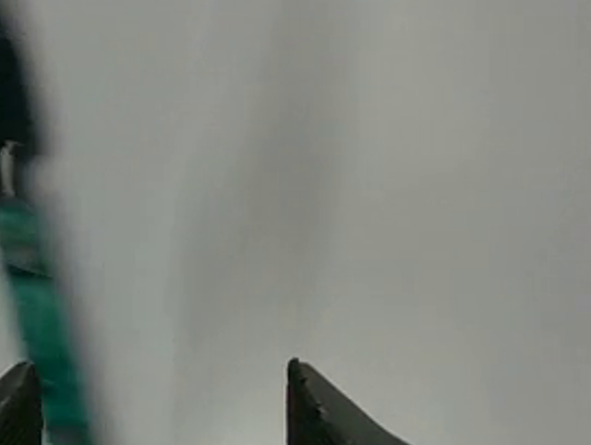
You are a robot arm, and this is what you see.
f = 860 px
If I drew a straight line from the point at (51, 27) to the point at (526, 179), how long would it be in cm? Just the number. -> 12.9
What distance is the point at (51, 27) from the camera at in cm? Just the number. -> 20.2
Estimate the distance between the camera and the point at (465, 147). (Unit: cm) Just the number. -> 23.1
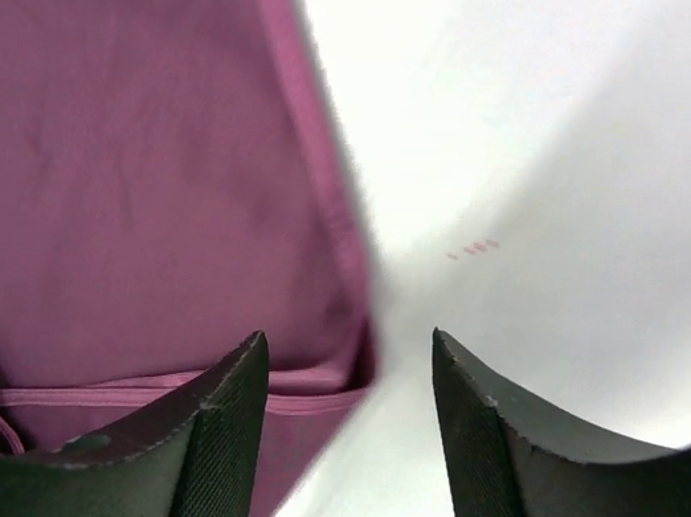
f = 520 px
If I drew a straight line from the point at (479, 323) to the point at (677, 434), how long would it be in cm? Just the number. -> 6.6
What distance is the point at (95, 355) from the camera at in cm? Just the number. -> 20.4
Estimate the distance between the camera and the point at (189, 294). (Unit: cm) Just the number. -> 18.0
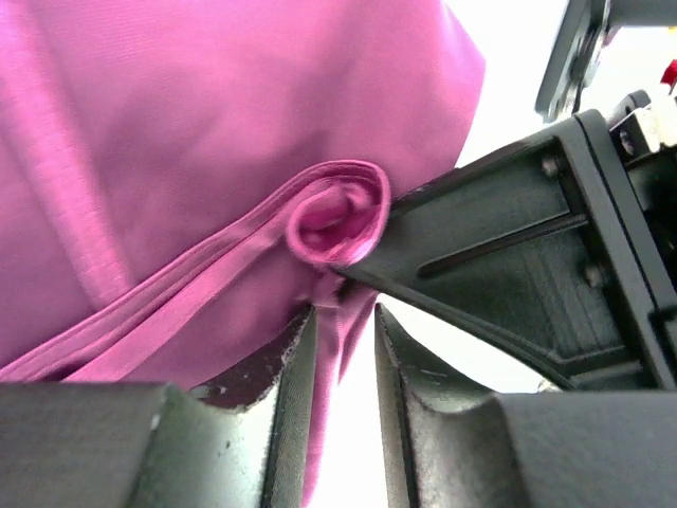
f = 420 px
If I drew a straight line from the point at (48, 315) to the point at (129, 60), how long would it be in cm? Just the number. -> 5.8
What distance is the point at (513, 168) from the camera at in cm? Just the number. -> 11.6
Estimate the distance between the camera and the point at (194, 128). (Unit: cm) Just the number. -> 10.1
